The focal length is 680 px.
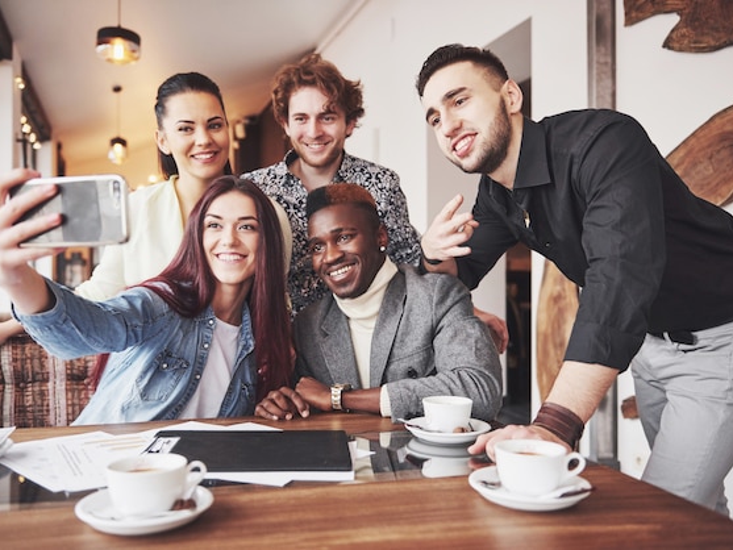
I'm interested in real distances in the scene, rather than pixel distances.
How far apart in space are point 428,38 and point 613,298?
13.4ft

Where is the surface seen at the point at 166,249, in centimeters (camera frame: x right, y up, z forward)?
(-63, 8, 213)

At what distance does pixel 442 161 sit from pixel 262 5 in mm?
2660

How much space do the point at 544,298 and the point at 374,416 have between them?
221cm

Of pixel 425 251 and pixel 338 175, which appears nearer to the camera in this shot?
pixel 425 251

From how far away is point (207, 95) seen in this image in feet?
7.11

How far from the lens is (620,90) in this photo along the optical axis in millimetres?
3040

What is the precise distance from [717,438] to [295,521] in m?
1.24

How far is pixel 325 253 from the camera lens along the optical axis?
6.21ft

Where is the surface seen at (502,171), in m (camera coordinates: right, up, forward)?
(0.36, 0.27, 1.80)

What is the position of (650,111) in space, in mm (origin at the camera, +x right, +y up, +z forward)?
(1182, 682, 2868)

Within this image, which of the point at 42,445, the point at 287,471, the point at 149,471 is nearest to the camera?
the point at 149,471

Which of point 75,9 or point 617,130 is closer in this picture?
point 617,130

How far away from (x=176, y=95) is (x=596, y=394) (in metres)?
1.56

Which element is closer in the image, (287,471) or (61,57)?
(287,471)

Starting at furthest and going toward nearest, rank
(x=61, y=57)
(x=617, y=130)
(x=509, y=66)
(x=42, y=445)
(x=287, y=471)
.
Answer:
1. (x=61, y=57)
2. (x=509, y=66)
3. (x=617, y=130)
4. (x=42, y=445)
5. (x=287, y=471)

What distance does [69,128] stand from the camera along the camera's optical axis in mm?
10569

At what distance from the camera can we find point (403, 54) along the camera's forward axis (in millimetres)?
5494

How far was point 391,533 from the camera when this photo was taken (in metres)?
0.83

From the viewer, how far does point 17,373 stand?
1.80 meters

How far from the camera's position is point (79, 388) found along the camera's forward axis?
6.24 feet

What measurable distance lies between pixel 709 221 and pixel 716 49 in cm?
113

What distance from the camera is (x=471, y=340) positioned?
174 cm
